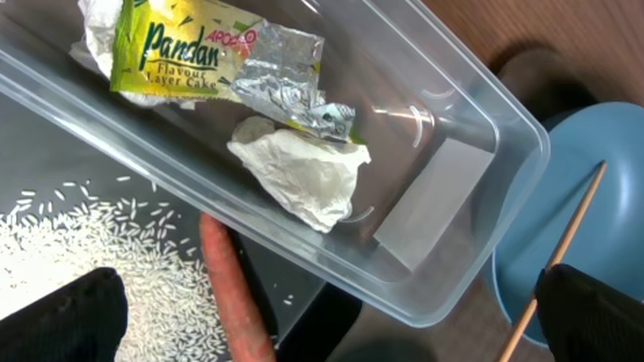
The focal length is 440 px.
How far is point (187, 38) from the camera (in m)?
0.224
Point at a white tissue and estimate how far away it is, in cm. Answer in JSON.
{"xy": [303, 166], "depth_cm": 26.2}
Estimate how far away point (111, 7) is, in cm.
21.7
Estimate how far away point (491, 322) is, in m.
0.390
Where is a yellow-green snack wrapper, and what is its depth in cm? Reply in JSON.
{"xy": [185, 37], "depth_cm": 22.3}
